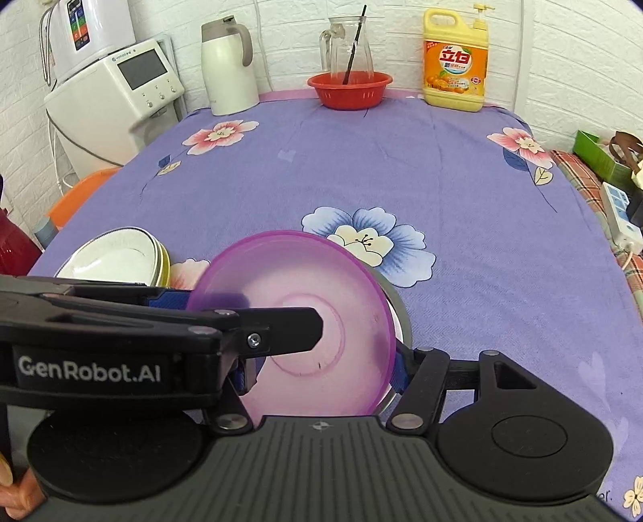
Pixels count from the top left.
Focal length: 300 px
Q: distance between point (x=409, y=207) and point (x=556, y=162)?
a) 58.2 centimeters b) 12.3 centimeters c) 34.7 centimeters d) 20.7 centimeters
=> a
Depth reading at point (x=82, y=268)?
a) 26.4 centimeters b) 14.8 centimeters
=> a
Quick check: how far is point (x=304, y=192) from point (x=183, y=170)?
a) 15.5 centimeters b) 24.1 centimeters c) 9.9 centimeters
=> b
Which object has the greater depth, point (x=446, y=107) or point (x=409, y=207)?
a) point (x=409, y=207) b) point (x=446, y=107)
=> b
What depth would a depth sensor at the camera report for point (x=556, y=162)?
a) 104.3 centimeters b) 55.4 centimeters
=> b
